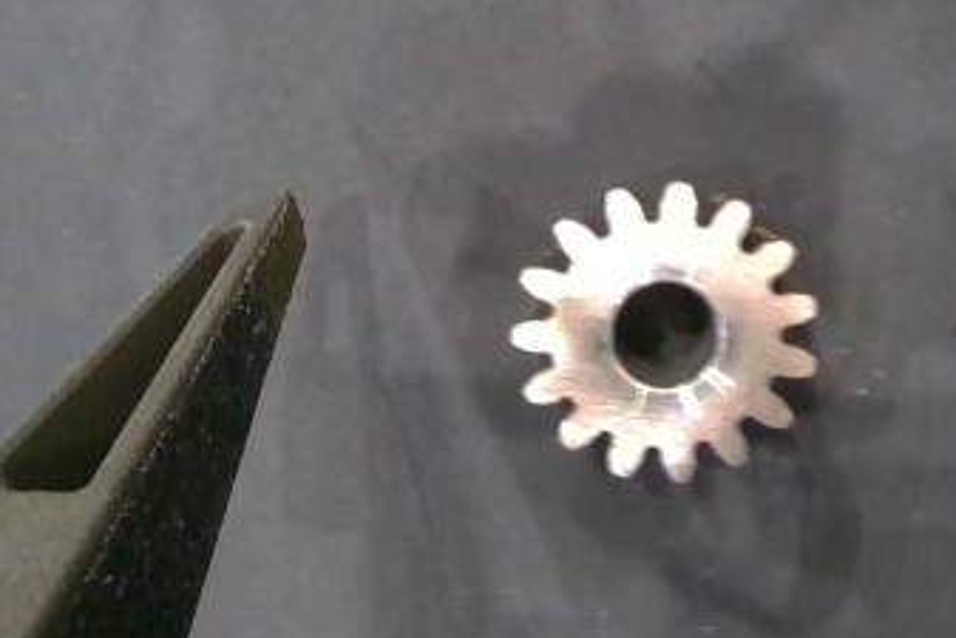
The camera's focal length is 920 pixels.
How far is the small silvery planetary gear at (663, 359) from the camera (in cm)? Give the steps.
Real span ~ 4.3 cm
Opposite edges: (663, 191), (663, 469)
Span in pixels = 469 - 191 = 278 px
Distance from the camera = focal length * real span / span in pixels = 920 * 4.3 / 278 = 14.2 cm
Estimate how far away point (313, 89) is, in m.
0.151
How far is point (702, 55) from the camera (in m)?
0.148
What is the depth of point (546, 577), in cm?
15.8
